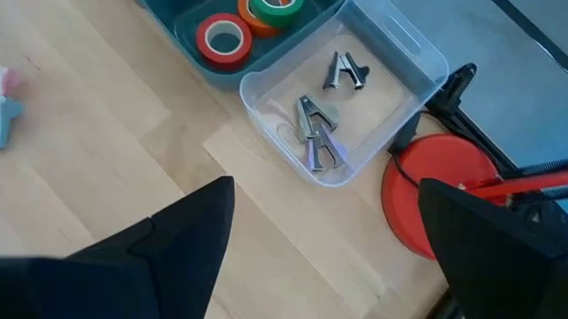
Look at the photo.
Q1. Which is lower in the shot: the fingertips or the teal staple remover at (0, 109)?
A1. the fingertips

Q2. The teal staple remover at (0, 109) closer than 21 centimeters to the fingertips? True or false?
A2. false

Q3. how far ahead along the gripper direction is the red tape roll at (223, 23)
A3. about 0.308 meters

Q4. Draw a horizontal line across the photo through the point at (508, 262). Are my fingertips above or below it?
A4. above

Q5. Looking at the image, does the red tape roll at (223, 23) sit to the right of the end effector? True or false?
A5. false

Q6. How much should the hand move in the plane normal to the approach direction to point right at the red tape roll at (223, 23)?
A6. 0.099 meters to the left; 0.043 meters up

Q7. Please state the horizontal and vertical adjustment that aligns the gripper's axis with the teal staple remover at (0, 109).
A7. 0.307 meters to the left; 0.034 meters down

